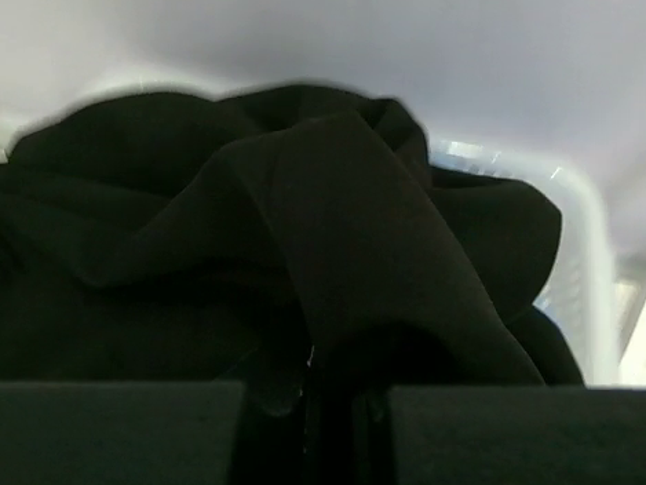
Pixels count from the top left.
Of point (62, 83) and point (642, 480), the shallower in depth is point (642, 480).
Of point (543, 95) and point (18, 91), the shallower in depth is point (543, 95).
Of point (354, 69) and point (471, 22), the shallower in depth is point (471, 22).
Seen from the camera, point (615, 233) lies at a depth of 0.417 m.
Straight-line distance, point (354, 69) to point (471, 22): 0.077 m.
